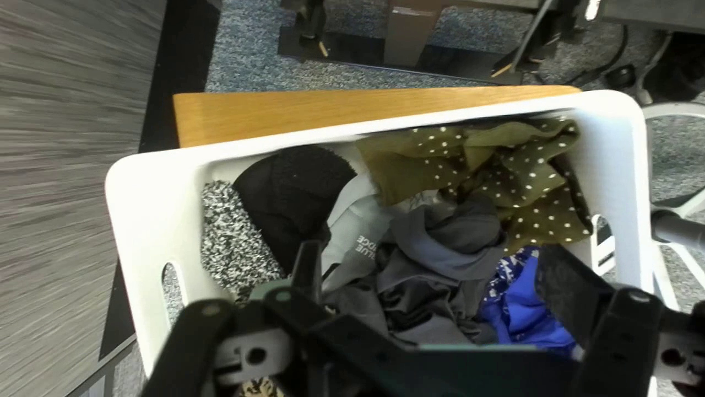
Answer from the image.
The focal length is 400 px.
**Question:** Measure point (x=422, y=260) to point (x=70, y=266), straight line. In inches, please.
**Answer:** 29.5 inches

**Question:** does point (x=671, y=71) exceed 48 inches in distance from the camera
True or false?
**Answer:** false

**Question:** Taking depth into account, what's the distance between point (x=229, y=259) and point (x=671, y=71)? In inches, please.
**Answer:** 41.6 inches

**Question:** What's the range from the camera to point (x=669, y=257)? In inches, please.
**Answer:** 42.0 inches

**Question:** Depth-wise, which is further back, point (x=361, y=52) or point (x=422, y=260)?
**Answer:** point (x=361, y=52)

